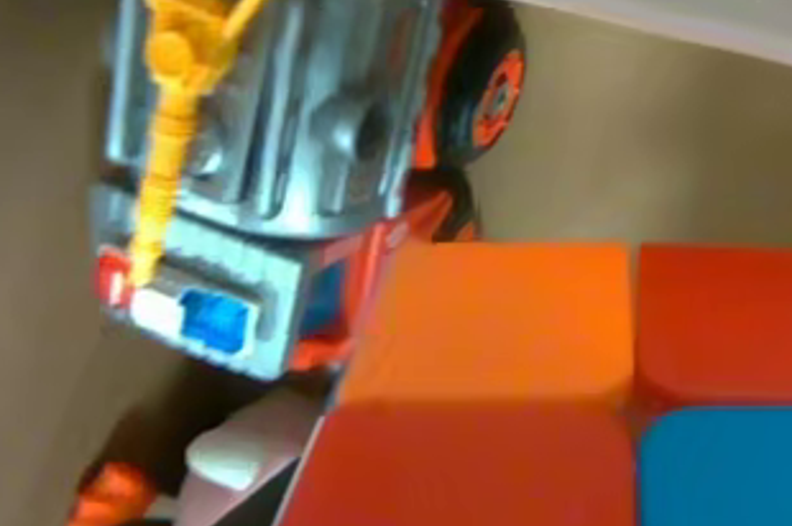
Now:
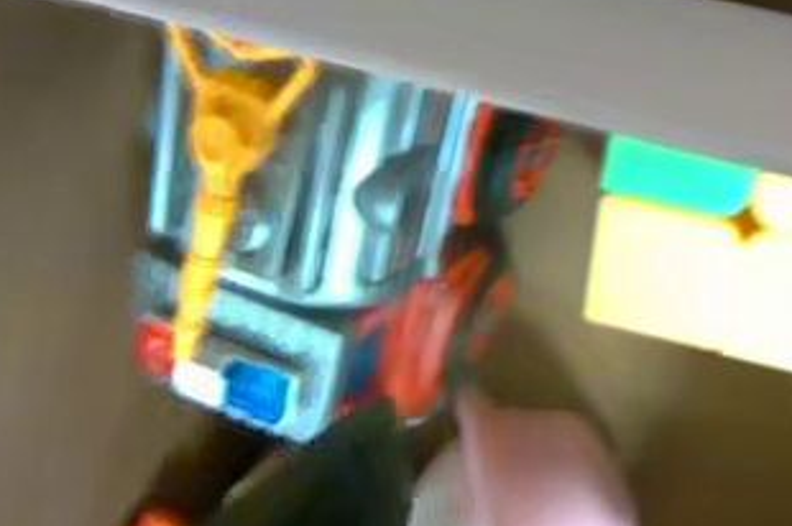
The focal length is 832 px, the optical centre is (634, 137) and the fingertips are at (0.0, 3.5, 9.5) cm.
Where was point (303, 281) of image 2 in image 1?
[261, 207]
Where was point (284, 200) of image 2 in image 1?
[242, 125]
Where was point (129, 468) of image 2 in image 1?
[86, 424]
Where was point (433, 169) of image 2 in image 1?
[392, 97]
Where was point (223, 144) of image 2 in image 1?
[178, 60]
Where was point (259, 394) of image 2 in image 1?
[217, 323]
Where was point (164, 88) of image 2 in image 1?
[122, 10]
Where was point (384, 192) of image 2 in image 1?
[342, 118]
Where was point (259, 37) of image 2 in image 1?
out of view
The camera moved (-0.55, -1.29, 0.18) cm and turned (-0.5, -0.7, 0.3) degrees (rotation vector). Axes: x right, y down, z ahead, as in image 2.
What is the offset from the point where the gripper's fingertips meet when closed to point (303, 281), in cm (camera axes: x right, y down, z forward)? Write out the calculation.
Same point in image 1: (261, 207)
Lens distortion: small
Corrected for the turn = (261, 207) rotated by (0.5, 0.7, -0.3) degrees = (274, 201)
Shift in y = 201 - 281 = -80 px
Pixels from centre = 201 - 137 = 64 px
Depth = (focal length · move down - pixels from centre · move ahead) / shift = (832 · (-1.29) - 64 · 0.18) / (-80) = (-1073.28 - 11.52) / (-80) = -1084.8 / (-80) = 13.6 cm
Right of the camera = (x - centre x) · depth / focal length = (303 - 634) · 13.6 / 832 = -5.4 cm
Down from the camera = (y - centre y) · depth / focal length = (281 - 137) · 13.6 / 832 = 2.4 cm
Offset = (right, down, depth) - fingertips = (-5.4, 2.4, 13.6) - (0.0, 3.5, 9.5) = (-5.4, -1.1, 4.1) cm
If I closed now, would that point be between the fingertips? no
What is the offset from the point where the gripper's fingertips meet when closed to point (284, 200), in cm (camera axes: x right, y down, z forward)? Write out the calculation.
Same point in image 1: (242, 125)
Lens distortion: small
Corrected for the turn = (242, 125) rotated by (0.5, 0.7, -0.3) degrees = (254, 120)
Shift in y = 120 - 200 = -80 px
Pixels from centre = 120 - 137 = -17 px
Depth = (focal length · move down - pixels from centre · move ahead) / shift = (832 · (-1.29) - (-17) · 0.18) / (-80) = (-1073.28 - (-3.06)) / (-80) = -1070.22 / (-80) = 13.4 cm
Right of the camera = (x - centre x) · depth / focal length = (284 - 634) · 13.4 / 832 = -5.6 cm
Down from the camera = (y - centre y) · depth / focal length = (200 - 137) · 13.4 / 832 = 1.0 cm
Offset = (right, down, depth) - fingertips = (-5.6, 1.0, 13.4) - (0.0, 3.5, 9.5) = (-5.6, -2.5, 3.9) cm
If I closed now, would that point be between the fingertips? no
